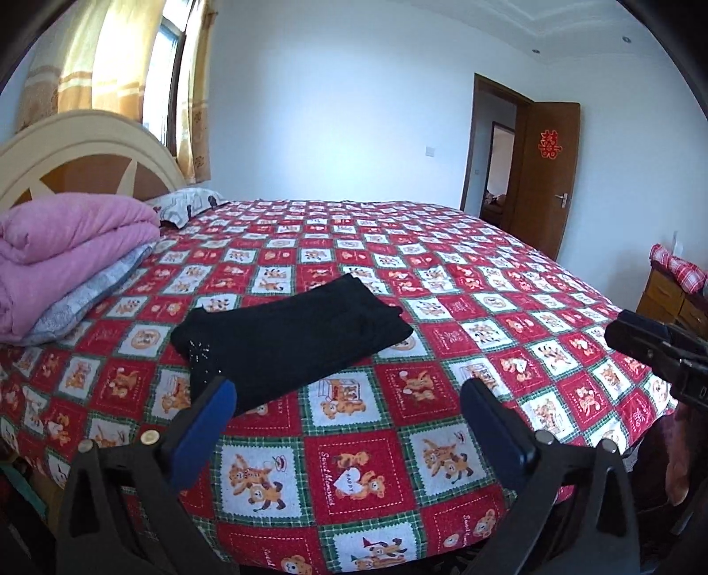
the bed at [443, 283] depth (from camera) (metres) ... 0.594
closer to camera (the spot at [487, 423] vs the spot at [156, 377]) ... spot at [487, 423]
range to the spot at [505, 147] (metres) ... 3.512
